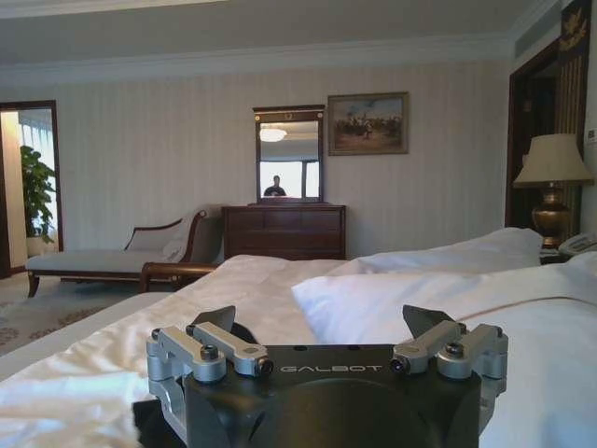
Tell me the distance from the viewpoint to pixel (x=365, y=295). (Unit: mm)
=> Somewhere near 537 mm.
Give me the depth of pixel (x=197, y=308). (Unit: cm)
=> Roughly 103.2 cm.
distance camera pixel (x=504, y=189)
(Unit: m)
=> Somewhere near 3.518 m.
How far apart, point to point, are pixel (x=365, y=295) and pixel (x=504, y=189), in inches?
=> Somewhere around 140.0 in.
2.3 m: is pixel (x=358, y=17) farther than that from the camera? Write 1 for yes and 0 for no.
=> 1
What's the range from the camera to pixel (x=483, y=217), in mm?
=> Its depth is about 3579 mm.
